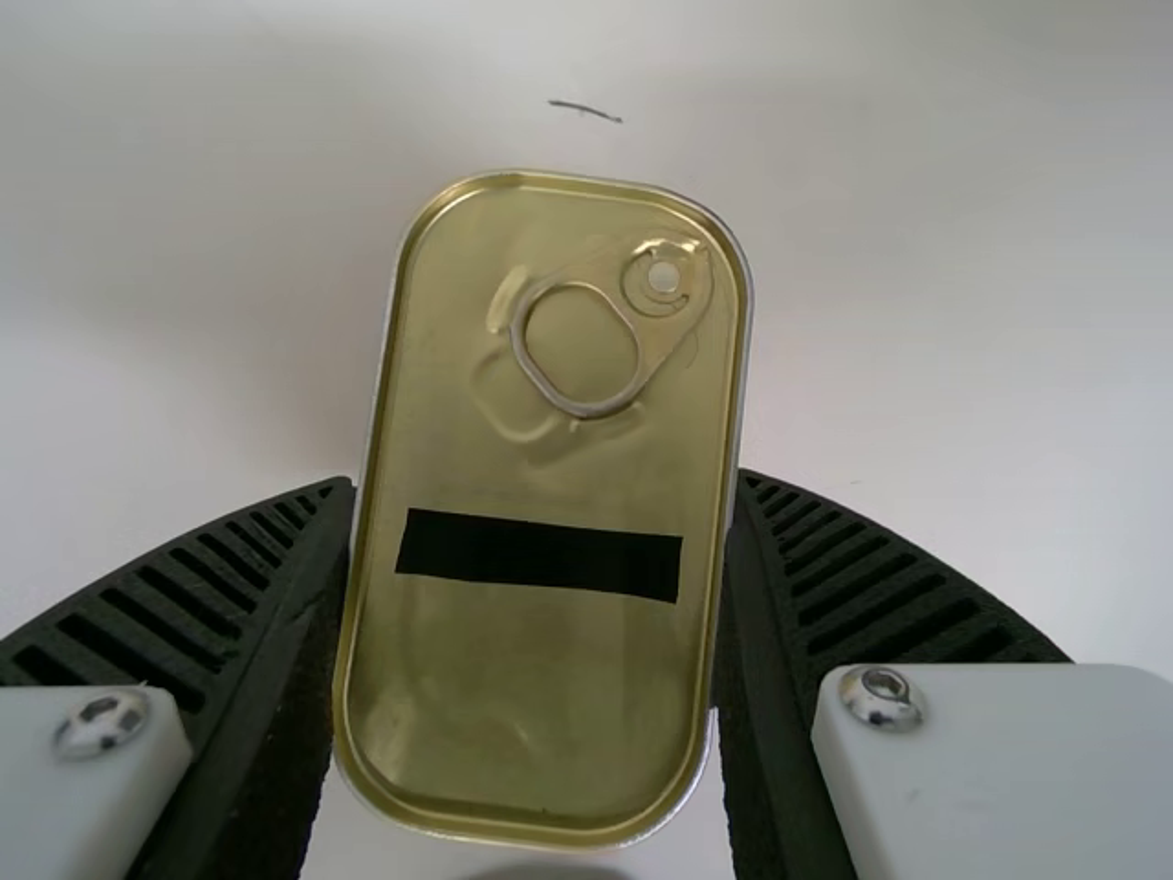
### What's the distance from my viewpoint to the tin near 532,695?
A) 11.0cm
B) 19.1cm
A)

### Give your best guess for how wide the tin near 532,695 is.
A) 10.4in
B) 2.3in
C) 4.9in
B)

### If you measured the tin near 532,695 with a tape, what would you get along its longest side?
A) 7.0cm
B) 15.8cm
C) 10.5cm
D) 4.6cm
C)

